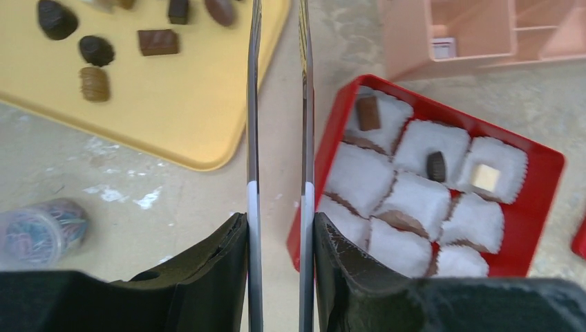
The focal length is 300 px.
> If a scanner moves across this frame left to right, which of the cream square at column 486, row 177 or the brown bar at column 367, row 113 gets scanned earlier?
the brown bar
> If this photo were printed on thin paper and held up to a light, would the brown bar at column 367, row 113 look to the right or left of the cream square at column 486, row 177 when seen from the back?
right
